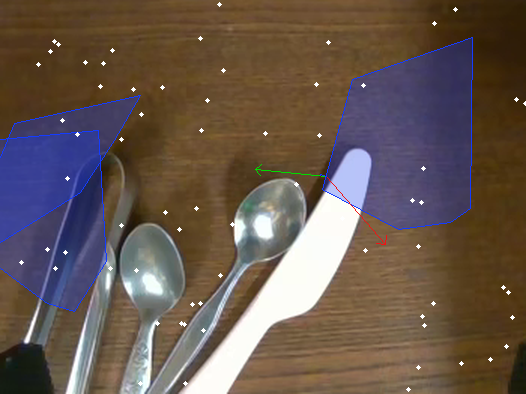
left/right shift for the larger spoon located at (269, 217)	0.5 centimetres left
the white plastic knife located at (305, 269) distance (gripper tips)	11.4 centimetres
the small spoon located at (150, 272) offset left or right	5.2 centimetres left
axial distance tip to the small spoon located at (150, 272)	9.1 centimetres
